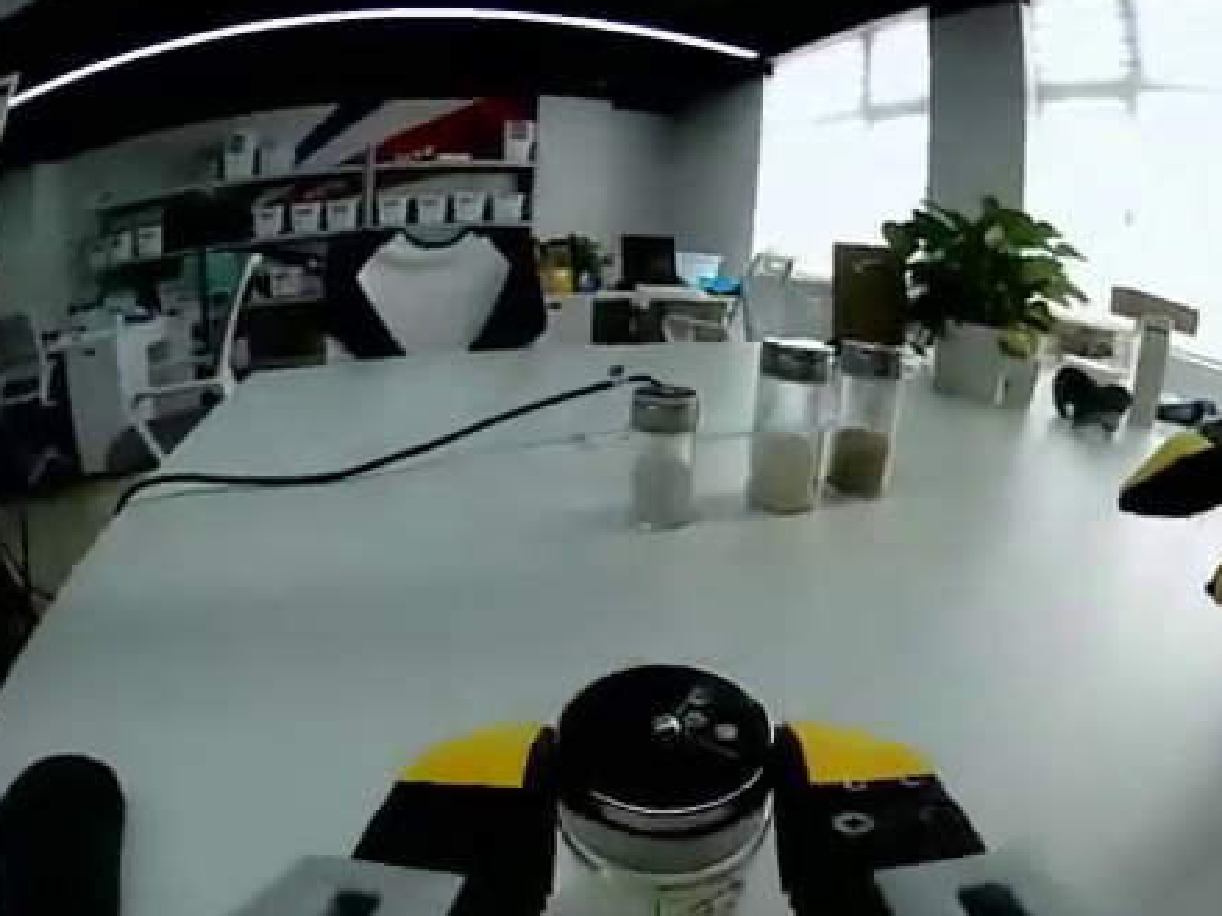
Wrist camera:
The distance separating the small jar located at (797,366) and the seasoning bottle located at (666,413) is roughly 10.1 cm.
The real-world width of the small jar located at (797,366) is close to 5.2 cm.
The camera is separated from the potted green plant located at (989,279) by 84.3 cm.
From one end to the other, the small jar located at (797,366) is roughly 12.8 cm.
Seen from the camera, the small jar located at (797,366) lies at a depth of 39.7 cm.
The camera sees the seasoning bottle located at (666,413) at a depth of 37.2 cm.
